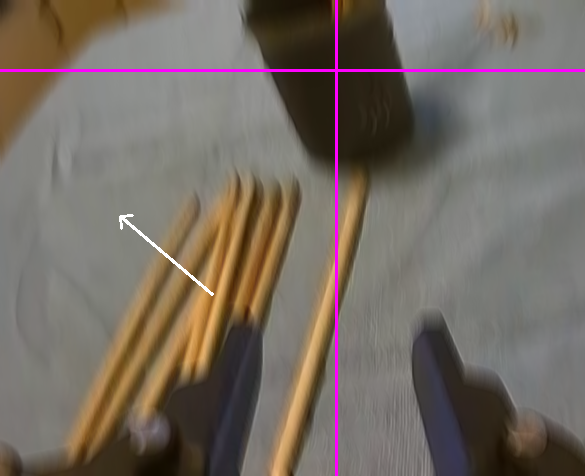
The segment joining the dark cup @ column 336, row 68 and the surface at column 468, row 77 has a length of 11.7 centimeters.
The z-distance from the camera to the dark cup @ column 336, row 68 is 26.1 centimeters.
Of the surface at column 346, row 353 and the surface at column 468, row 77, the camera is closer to the surface at column 346, row 353.
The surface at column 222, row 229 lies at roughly 30.1 centimeters from the camera.
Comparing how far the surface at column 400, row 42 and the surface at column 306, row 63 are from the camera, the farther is the surface at column 400, row 42.
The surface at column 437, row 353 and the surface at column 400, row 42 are 33.4 centimeters apart.
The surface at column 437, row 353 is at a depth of 10.5 centimeters.
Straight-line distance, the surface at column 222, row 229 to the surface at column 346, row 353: 10.8 centimeters.
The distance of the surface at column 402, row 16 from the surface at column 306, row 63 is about 19.7 centimeters.
